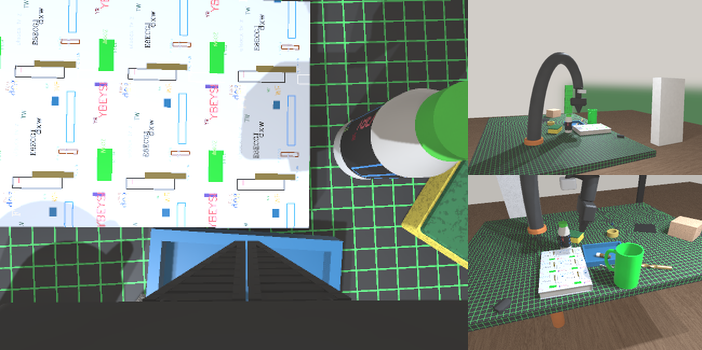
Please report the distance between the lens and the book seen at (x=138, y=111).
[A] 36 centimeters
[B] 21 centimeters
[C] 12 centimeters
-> [B] 21 centimeters
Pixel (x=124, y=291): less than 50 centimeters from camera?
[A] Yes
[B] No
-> [A] Yes
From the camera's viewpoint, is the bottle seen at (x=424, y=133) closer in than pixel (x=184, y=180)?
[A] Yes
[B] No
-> [A] Yes
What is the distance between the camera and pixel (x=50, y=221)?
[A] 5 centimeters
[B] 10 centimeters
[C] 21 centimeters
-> [C] 21 centimeters
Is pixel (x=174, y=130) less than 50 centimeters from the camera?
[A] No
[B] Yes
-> [B] Yes
